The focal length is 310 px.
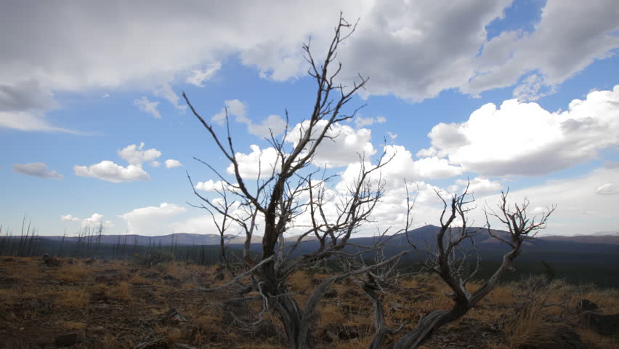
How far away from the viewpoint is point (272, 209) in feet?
9.04

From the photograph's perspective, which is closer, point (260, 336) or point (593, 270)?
point (260, 336)

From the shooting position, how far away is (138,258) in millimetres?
25000

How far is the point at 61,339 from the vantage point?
6156 millimetres

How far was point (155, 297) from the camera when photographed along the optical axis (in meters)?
11.2

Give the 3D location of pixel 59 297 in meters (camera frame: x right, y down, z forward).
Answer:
(-7.43, 3.66, 9.20)

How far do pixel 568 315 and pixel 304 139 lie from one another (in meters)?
10.6

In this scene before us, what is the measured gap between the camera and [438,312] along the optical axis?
4246mm

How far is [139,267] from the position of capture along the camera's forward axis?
21.9m

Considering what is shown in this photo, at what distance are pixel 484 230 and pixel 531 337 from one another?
444 centimetres

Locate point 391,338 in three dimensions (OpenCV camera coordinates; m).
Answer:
(1.99, 3.99, 7.54)

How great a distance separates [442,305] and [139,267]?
66.1 ft

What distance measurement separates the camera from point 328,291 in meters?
12.6

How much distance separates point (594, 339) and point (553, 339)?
1.93 metres

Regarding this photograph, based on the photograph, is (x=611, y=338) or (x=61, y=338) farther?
(x=611, y=338)

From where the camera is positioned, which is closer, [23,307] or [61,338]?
[61,338]

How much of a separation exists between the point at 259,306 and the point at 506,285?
41.0ft

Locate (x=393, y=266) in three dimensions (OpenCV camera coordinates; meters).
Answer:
(1.07, 1.18, 3.96)

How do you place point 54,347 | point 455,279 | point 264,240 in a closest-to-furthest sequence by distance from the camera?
1. point 264,240
2. point 455,279
3. point 54,347

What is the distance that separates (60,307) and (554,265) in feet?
218

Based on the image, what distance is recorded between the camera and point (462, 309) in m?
4.01

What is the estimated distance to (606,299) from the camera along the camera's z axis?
12320 millimetres

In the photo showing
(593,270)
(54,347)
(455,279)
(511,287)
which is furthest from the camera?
(593,270)
